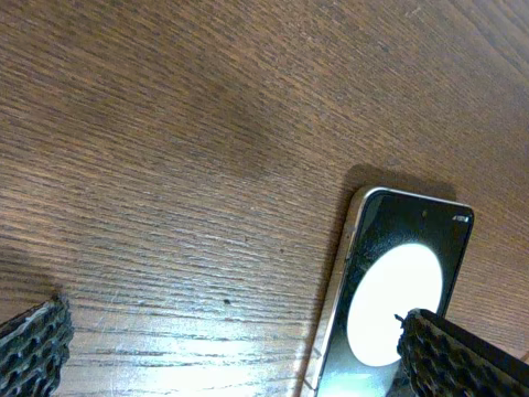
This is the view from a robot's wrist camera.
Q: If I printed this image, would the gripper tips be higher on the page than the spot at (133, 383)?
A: Yes
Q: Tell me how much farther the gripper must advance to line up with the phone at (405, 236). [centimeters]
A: About 5.5 centimeters
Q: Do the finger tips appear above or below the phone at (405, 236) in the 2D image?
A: Below
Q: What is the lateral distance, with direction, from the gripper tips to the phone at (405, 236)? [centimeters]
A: Right by 6.7 centimeters
